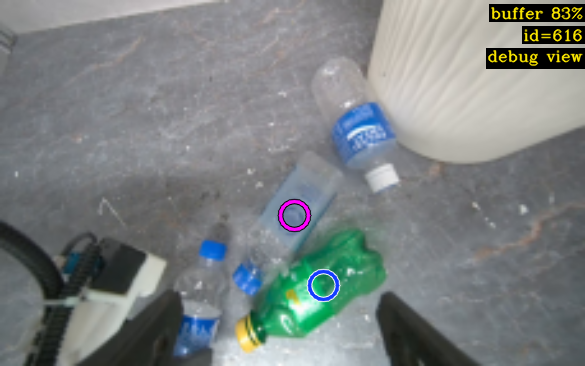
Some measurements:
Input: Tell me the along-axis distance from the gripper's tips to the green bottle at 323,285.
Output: 72 mm
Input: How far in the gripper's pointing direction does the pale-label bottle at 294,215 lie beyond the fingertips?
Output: 117 mm
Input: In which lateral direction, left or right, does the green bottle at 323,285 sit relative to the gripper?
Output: right
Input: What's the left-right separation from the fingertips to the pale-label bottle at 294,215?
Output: right 18 mm
